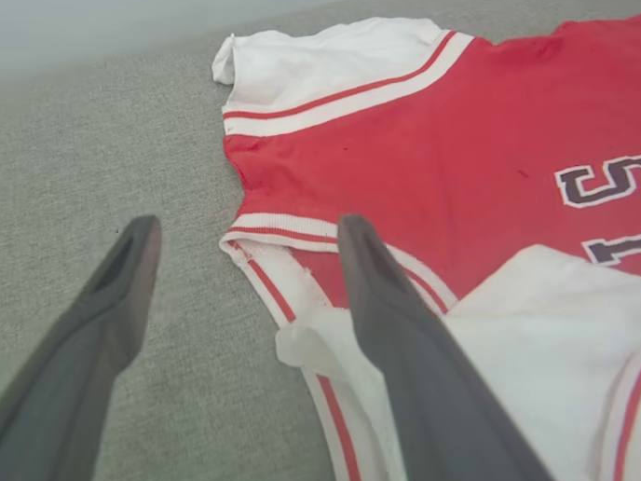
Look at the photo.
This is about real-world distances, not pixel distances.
[request] need distance the spot at pixel x=4, y=165 to the spot at pixel x=548, y=103
A rough figure will do. Tell me briefly.
[reply] Estimated: 31 cm.
[request] I need to know which is nearer the camera, the spot at pixel x=12, y=27 or the spot at pixel x=548, y=103. Tell me briefly.
[reply] The spot at pixel x=548, y=103 sits closer.
[request] how far between the spot at pixel x=81, y=156 and the spot at pixel x=34, y=50
A rough figure will do. Tell me briefly.
[reply] Around 26 cm, point to point.
[request] Tell me: the spot at pixel x=482, y=88 or the spot at pixel x=56, y=345, which is nearer the camera? Tell me briefly.
[reply] Pretty sure it's the spot at pixel x=56, y=345.
[request] Straight-line distance, the spot at pixel x=56, y=345 to the spot at pixel x=12, y=27? A rough figure will do. Tell me briefly.
[reply] The distance is about 45 cm.
[request] Which is further into the scene, the spot at pixel x=81, y=156 or the spot at pixel x=34, y=50? Tell me briefly.
[reply] The spot at pixel x=34, y=50 is the farther one.
